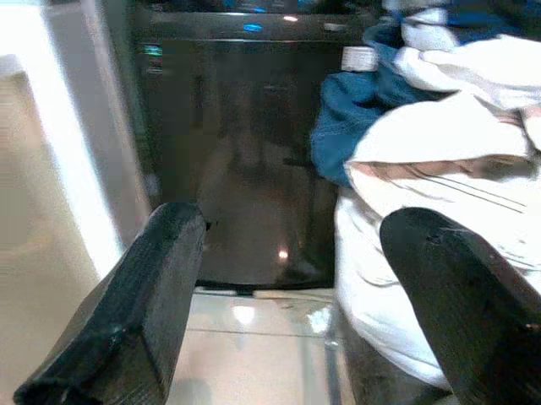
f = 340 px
1. How far off is the point at (212, 343) from whoever took this picture, in cm?
87.9 centimetres
2. I'd like the distance from the camera to the point at (412, 61). Answer in cm.
29.0 centimetres
3. depth from camera for the point at (527, 237)
Answer in cm.
25.2 centimetres
